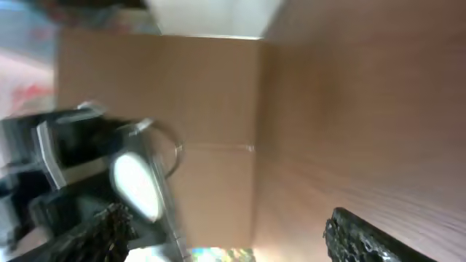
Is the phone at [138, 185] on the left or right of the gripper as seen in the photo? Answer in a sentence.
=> From the hand's current position, the phone at [138, 185] is to the left.
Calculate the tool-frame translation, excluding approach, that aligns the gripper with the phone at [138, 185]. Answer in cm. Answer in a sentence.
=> The in-plane displacement from the gripper axis to the phone at [138, 185] amounts to 6.6 cm to the left and 3.5 cm down.
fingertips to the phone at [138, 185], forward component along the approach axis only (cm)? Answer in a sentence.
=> Projected onto the approach axis, the distance from the fingertips to the phone at [138, 185] comes to 6.5 cm.
